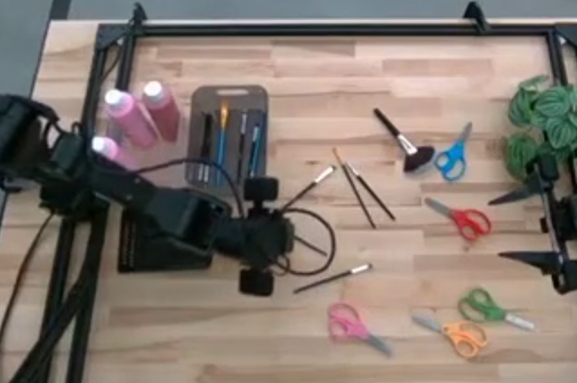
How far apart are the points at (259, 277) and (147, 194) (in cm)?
24.8
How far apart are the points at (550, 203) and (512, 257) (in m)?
0.097
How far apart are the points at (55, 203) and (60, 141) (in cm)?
25.6
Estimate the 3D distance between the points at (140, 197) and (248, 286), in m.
0.260
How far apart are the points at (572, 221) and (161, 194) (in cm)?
55.1
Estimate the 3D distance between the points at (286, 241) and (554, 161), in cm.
40.2
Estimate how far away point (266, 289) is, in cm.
90.0
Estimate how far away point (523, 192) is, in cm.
80.0
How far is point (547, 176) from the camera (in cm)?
79.2
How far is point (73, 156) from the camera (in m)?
0.677
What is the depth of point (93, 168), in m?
0.696
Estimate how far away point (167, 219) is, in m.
0.767
